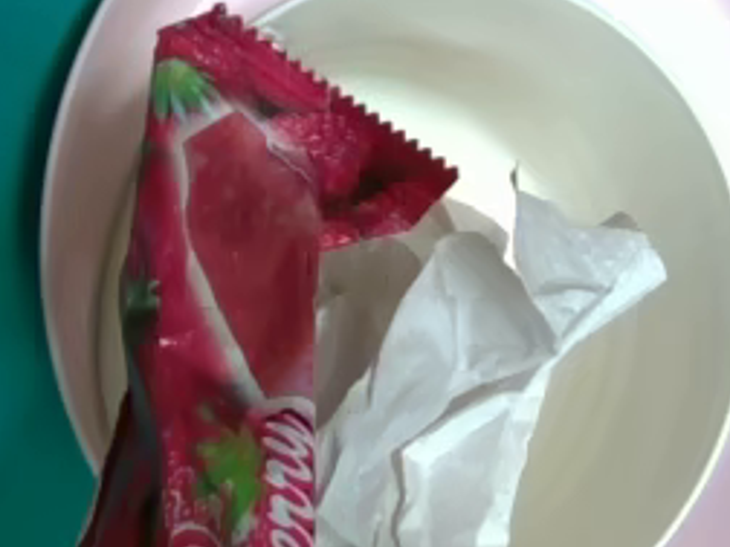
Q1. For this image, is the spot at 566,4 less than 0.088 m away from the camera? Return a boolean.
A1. false

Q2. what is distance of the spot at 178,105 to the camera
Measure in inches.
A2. 5 in

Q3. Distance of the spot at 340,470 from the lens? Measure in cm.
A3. 13 cm

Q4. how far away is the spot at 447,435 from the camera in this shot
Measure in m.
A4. 0.14 m

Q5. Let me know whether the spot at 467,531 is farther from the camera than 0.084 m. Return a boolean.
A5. true

